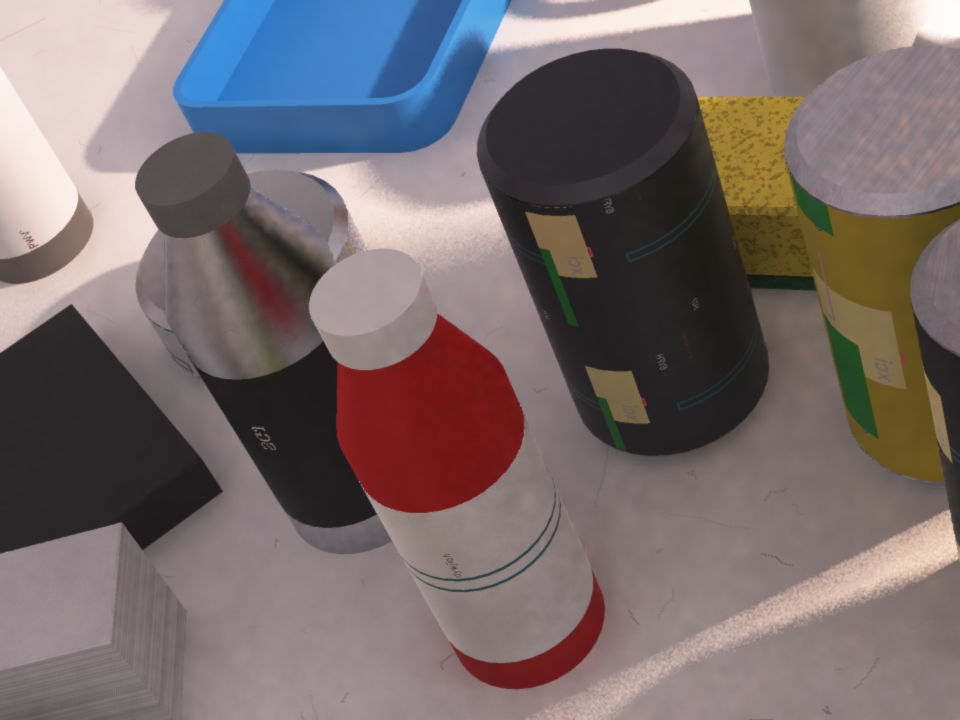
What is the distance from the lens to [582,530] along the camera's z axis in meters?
0.578

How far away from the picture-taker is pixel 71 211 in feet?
2.448

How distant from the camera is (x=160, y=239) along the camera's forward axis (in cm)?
68.6

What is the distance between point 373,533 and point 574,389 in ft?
0.268

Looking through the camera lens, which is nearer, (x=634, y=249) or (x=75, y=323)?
(x=634, y=249)

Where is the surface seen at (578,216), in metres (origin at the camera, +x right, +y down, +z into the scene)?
(0.028, -0.040, 0.507)

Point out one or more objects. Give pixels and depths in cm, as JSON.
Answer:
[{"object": "can", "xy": [627, 248], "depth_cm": 51.6}]

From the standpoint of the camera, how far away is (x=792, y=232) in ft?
1.959

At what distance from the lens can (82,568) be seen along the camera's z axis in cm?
56.0

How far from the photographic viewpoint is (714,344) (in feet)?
1.821

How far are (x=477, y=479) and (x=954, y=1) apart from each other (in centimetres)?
33.1

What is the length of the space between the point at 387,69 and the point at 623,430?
255 millimetres

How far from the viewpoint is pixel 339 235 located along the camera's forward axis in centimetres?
65.9

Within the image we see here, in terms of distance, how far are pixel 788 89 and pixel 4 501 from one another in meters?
0.323

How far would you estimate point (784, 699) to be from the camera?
516 millimetres

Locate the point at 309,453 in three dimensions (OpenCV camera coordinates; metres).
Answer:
(-0.053, 0.029, 0.562)

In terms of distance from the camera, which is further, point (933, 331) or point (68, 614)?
point (68, 614)

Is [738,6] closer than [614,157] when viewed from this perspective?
No
